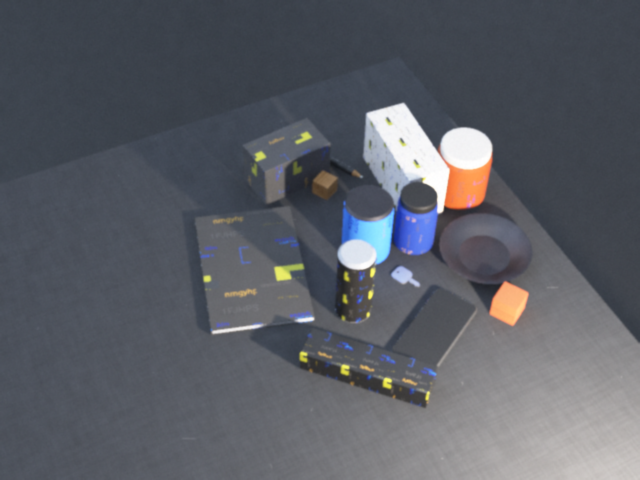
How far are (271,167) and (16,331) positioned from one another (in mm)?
454

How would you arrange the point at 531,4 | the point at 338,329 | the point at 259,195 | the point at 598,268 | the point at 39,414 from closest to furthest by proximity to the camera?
1. the point at 39,414
2. the point at 338,329
3. the point at 259,195
4. the point at 598,268
5. the point at 531,4

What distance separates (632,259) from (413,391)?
1233 millimetres

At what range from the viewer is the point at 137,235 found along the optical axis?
1693 millimetres

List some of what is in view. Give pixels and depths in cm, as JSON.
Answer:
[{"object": "key", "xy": [404, 276], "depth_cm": 164.7}, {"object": "plate", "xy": [486, 248], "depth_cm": 168.5}]

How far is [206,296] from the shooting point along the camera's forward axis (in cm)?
160.7

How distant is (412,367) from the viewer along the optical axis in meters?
1.497

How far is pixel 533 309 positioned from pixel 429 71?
1461mm

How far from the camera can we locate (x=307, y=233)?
1.703m

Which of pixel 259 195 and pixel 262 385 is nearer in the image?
pixel 262 385

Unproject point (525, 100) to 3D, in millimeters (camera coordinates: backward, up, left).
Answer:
(-2894, 372, -548)

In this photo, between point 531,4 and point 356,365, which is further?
point 531,4

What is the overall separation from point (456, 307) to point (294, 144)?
368mm

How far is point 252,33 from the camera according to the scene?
305.3cm

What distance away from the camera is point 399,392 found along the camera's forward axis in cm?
149.2

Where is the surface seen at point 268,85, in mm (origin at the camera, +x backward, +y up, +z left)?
(-2912, 415, 138)

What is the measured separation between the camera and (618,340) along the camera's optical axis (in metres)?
1.581

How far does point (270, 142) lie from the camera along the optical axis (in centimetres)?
172.3
